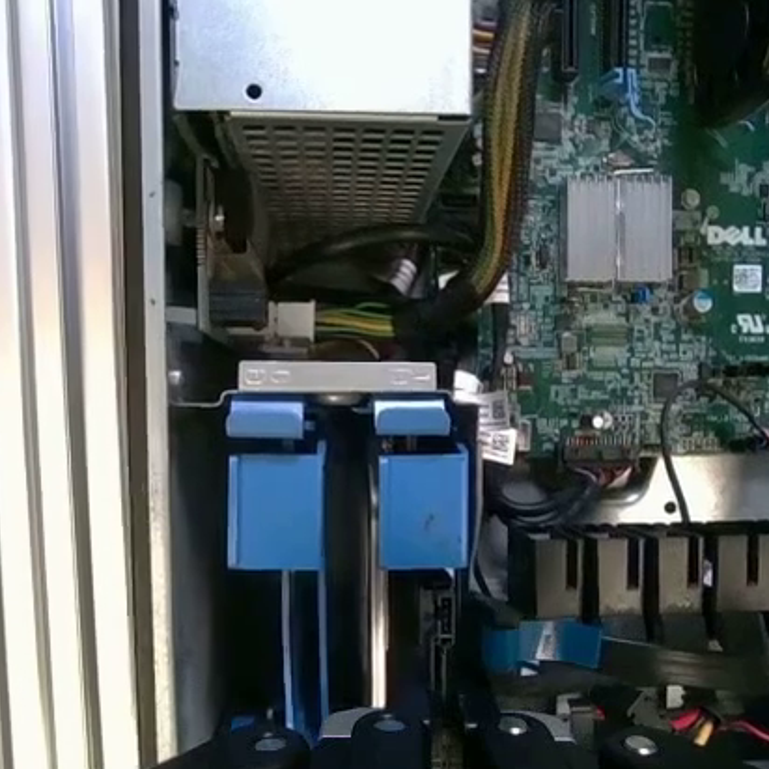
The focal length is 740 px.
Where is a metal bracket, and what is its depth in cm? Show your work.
Pixel: (338, 376)
Edges: (237, 377), (435, 377)
Span in the image = 435 - 237 = 198 px
True span ≈ 4.5 cm
Depth = focal length · true span / span in the image = 740 · 4.5 / 198 = 16.8 cm
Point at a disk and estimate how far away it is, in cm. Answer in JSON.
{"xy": [422, 512], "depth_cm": 16.9}
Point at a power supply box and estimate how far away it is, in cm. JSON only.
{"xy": [325, 64], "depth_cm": 15.2}
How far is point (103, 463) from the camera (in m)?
0.325
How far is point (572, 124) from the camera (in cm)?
30.3
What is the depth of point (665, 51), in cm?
30.4
